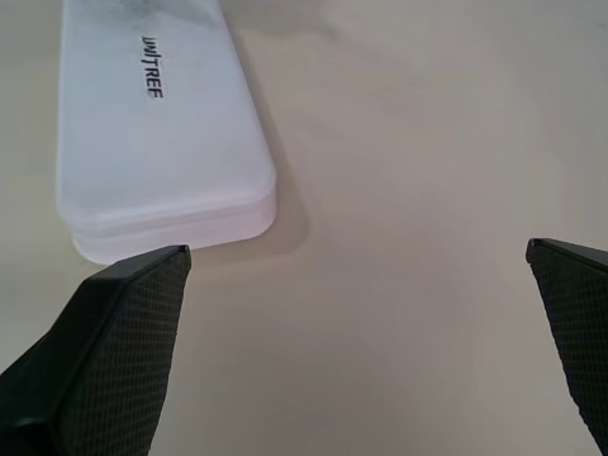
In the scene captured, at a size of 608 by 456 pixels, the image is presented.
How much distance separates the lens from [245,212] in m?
0.19

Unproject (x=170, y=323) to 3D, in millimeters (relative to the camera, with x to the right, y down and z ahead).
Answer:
(-24, 17, 91)

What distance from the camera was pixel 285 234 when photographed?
20.6cm

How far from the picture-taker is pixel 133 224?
0.574 ft

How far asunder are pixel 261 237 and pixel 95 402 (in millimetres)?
144

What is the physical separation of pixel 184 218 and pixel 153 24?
0.11 meters

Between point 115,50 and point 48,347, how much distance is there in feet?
0.63

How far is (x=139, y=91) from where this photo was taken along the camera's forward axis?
20.7cm

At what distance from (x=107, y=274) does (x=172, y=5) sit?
0.21 metres

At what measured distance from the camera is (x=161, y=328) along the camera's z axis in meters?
0.09

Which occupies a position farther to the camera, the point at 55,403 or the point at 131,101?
the point at 131,101

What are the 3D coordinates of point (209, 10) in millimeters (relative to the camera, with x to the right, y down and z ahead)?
(-48, -110, 252)

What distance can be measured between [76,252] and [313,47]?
0.17 m

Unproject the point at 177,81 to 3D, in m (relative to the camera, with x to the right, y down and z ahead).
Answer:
(-0.054, -0.063, 0.214)

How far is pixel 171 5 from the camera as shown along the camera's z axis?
0.25 metres

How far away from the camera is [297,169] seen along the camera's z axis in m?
0.23

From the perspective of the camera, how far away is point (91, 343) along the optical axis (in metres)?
0.06

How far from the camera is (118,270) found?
81 mm
